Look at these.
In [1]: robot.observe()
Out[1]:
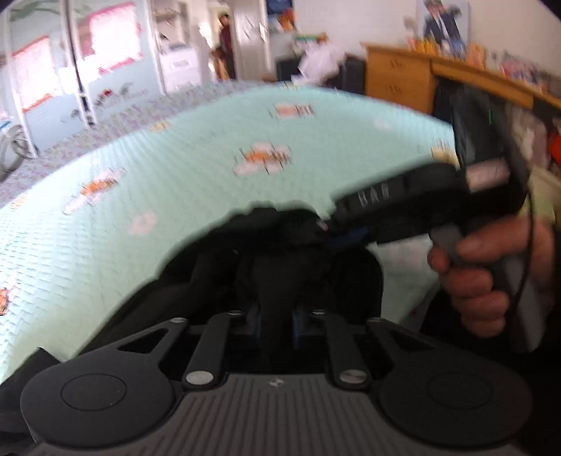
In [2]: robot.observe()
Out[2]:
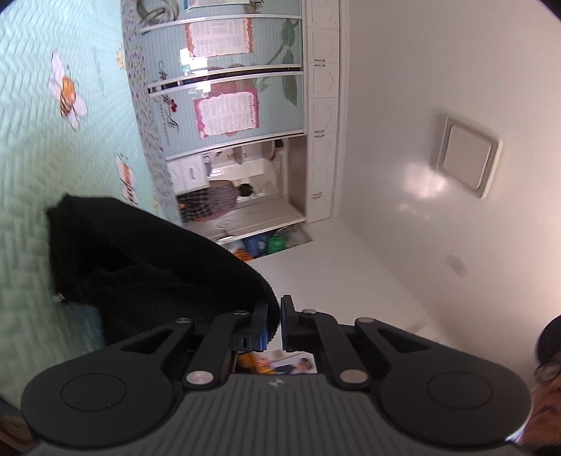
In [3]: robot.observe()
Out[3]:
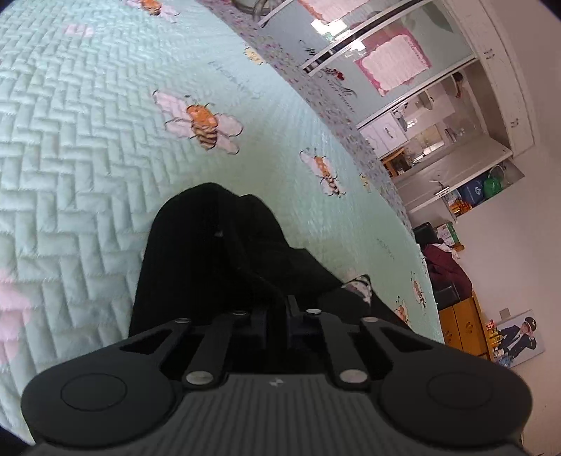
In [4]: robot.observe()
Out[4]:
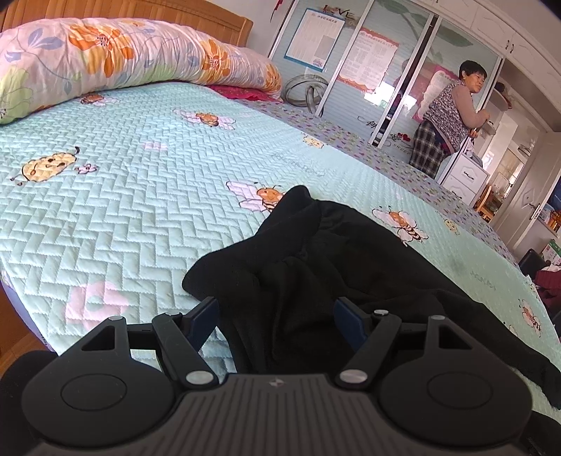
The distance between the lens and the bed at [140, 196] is 29 centimeters.
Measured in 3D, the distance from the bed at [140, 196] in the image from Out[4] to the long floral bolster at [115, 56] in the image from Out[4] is 51 centimeters.
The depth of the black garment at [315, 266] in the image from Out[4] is 27 centimeters.
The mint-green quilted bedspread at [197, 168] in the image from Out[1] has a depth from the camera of 46 centimeters.
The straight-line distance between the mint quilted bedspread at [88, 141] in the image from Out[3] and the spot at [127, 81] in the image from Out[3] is 12 centimeters.
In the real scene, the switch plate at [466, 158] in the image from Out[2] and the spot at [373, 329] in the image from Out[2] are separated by 201 centimeters, point to point.
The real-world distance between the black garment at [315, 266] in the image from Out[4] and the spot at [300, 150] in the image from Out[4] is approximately 52 centimeters.
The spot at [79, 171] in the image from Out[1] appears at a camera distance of 58 centimeters.
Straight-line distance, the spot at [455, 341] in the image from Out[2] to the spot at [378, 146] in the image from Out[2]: 212 centimeters.
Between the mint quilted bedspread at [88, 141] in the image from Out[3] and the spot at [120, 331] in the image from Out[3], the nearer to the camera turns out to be the spot at [120, 331] in the image from Out[3].
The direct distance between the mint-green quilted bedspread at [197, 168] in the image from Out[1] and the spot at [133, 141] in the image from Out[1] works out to 40 centimeters.
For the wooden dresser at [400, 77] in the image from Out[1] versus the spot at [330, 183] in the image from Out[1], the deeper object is the wooden dresser at [400, 77] in the image from Out[1].
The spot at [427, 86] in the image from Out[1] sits 98 centimeters from the camera.
